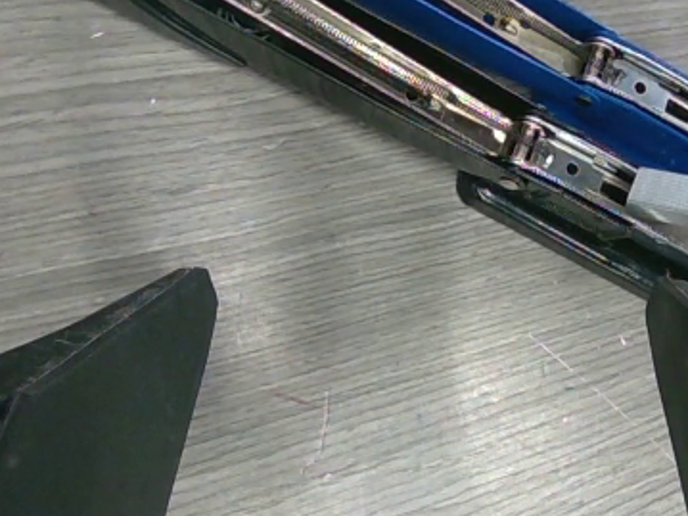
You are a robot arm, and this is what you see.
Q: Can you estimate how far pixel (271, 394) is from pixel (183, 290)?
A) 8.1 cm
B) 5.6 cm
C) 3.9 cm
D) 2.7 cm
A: A)
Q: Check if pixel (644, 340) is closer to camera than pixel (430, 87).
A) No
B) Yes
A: A)
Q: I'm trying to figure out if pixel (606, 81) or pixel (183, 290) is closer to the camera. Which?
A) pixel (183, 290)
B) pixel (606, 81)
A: A)
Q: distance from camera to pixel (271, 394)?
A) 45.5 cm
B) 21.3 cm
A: B)
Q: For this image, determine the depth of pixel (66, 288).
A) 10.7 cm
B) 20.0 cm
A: B)
